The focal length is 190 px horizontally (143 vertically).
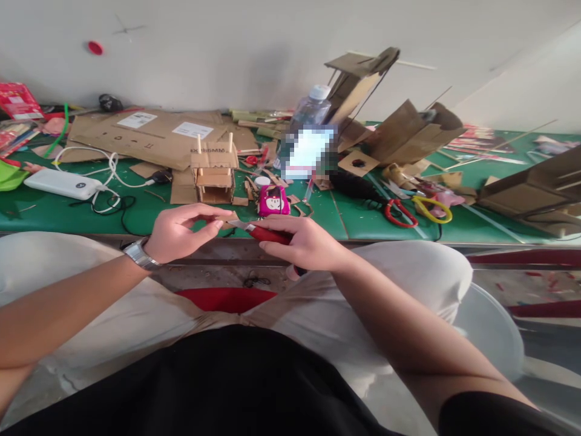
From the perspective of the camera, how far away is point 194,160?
0.924ft

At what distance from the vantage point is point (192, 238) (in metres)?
0.23

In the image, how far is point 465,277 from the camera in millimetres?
415

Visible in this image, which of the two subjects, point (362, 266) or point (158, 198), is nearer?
point (362, 266)

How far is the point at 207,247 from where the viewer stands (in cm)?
99.7

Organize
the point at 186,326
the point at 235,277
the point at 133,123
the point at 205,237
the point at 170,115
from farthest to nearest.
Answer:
1. the point at 235,277
2. the point at 170,115
3. the point at 133,123
4. the point at 186,326
5. the point at 205,237

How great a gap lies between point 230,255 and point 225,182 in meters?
0.79

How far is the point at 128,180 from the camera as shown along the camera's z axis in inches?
14.79

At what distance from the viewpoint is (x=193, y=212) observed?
0.758ft

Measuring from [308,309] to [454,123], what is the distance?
0.64 meters

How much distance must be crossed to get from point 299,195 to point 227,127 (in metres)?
0.38

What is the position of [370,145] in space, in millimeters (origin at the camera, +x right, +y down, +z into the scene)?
(235, -303, 704)

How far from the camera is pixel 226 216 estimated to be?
0.868 feet

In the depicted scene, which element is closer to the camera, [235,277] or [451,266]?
[451,266]

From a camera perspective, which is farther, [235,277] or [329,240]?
[235,277]

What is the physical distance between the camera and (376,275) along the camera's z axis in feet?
0.94

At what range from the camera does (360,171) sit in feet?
2.01

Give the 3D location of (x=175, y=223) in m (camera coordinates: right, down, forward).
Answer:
(-0.151, 0.011, 0.221)

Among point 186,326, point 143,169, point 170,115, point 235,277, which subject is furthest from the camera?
point 235,277

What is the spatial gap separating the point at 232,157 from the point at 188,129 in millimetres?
347

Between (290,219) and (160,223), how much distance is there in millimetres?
178

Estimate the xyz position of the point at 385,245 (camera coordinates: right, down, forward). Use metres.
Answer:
(0.182, 0.074, 0.468)

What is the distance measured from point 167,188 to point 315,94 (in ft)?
1.25
